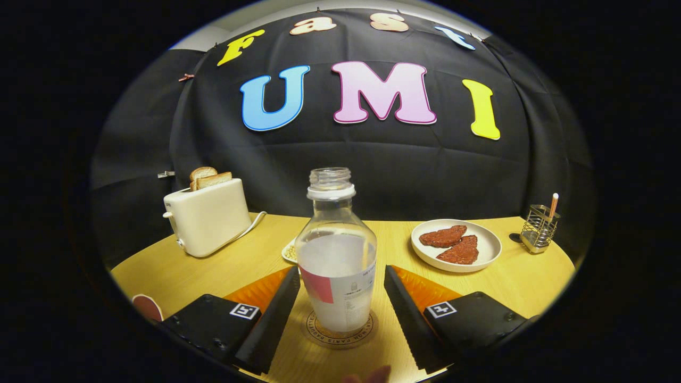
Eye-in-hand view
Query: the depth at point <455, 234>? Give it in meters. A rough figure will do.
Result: Around 0.27 m.
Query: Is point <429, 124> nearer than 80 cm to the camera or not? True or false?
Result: True.
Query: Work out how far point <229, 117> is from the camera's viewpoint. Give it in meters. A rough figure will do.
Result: Around 0.57 m.
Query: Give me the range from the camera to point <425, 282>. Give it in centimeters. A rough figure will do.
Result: Around 10 cm.
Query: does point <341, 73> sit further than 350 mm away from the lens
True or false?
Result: True.
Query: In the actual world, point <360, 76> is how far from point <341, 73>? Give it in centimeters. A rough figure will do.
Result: Around 7 cm.
